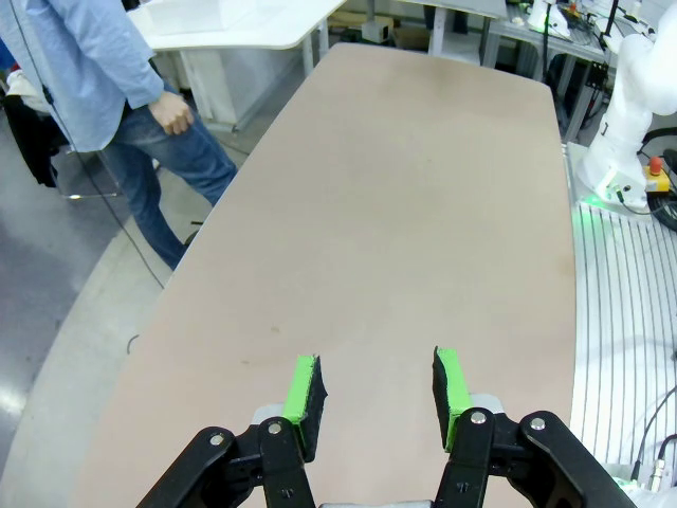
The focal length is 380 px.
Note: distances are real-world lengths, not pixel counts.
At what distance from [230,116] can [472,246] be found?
2.06m

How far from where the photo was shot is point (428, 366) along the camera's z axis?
18.42 inches

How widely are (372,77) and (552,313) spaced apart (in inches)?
26.86

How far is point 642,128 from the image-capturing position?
24.77 inches

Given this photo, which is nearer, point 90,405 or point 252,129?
point 90,405

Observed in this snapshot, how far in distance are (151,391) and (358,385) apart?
0.912 feet

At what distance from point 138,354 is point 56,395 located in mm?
1377

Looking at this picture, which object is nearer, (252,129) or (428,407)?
(428,407)

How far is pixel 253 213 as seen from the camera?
0.62 m

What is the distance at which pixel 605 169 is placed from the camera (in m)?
0.75

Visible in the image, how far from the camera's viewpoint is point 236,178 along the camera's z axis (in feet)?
2.18

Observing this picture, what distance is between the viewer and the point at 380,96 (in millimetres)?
799

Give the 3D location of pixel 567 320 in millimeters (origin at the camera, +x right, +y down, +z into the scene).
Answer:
(324, 67, 494)

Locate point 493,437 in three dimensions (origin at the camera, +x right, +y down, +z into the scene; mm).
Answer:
(39, 43, 90)

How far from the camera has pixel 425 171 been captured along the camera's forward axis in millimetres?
660

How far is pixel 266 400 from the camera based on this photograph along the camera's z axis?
450 mm

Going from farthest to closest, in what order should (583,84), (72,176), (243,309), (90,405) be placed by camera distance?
(72,176)
(583,84)
(90,405)
(243,309)

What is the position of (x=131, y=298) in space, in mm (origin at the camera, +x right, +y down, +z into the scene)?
(-994, 115, 1582)

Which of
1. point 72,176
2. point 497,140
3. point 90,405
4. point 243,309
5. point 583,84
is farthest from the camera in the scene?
point 72,176

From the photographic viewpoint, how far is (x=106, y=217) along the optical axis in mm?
1883

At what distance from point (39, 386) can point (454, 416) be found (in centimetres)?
198.0

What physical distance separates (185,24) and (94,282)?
1.29m

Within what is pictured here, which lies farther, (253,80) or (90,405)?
(253,80)
